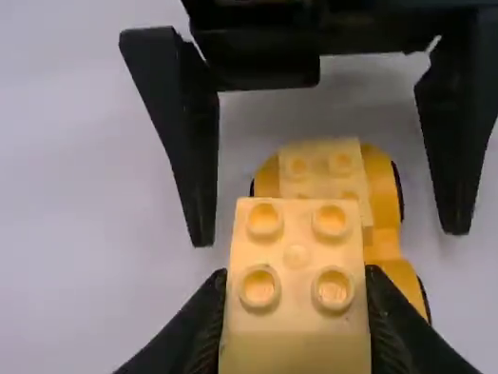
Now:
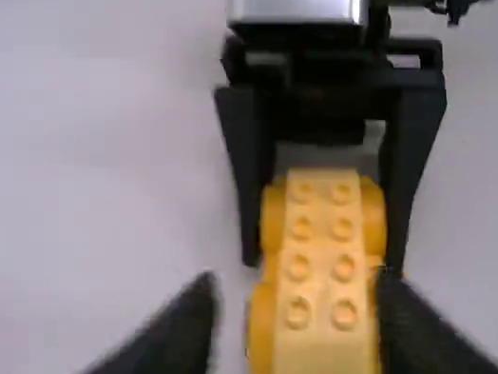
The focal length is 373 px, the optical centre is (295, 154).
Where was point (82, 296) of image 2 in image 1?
[83, 325]
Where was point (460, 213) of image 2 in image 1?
hidden
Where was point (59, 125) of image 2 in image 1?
[25, 151]
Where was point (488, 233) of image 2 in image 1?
out of view
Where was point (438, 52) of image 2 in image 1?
moved
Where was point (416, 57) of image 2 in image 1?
moved
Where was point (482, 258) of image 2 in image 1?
out of view
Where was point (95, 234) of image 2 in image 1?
[84, 257]
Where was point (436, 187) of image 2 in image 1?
hidden
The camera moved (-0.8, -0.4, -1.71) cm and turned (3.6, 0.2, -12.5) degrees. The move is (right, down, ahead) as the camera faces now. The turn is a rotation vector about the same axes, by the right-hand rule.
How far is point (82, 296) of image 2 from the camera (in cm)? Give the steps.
Same point in image 1: (83, 325)
Lens distortion: small
With the camera's turn undone = (83, 325) rotated by (-3.6, -0.2, 12.5) degrees = (40, 302)
Disparity in x = 40 − 82 = -42 px
Pixels from centre = 40 − 295 = -255 px
Depth = (focal length × move right − pixels from centre × move ahead) / disparity = (373 × (-0.8) − (-255) × (-1.71)) / (-42) = (-298.4 − 436.05) / (-42) = -734.45 / (-42) = 17.5 cm
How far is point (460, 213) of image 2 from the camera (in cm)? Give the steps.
Same point in image 1: hidden, so can't triangulate
Depth by eye ≈ 19.8 cm
